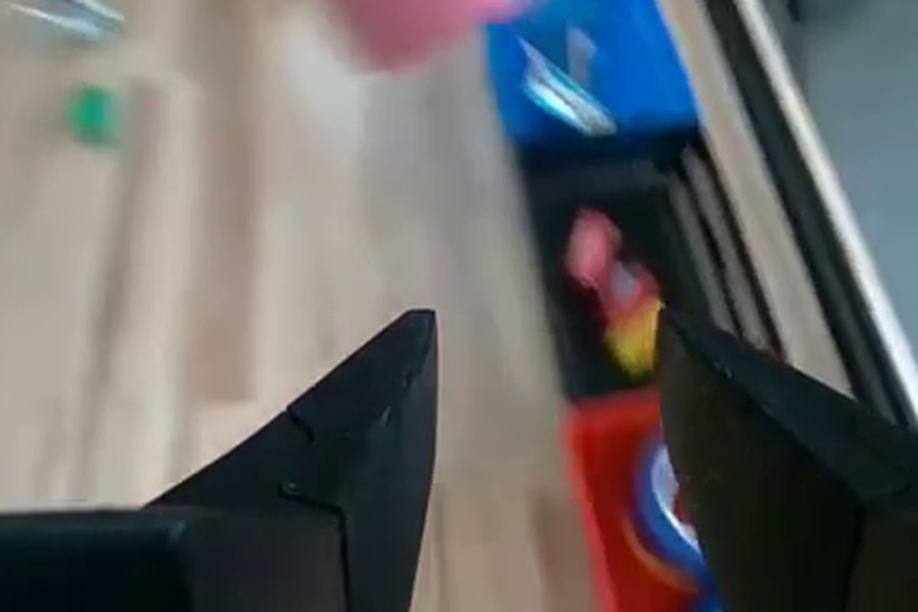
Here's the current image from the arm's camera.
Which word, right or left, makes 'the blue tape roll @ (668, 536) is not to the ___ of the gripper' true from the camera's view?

left

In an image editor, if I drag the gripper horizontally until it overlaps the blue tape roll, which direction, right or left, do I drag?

right

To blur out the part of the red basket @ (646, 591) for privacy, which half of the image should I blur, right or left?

right

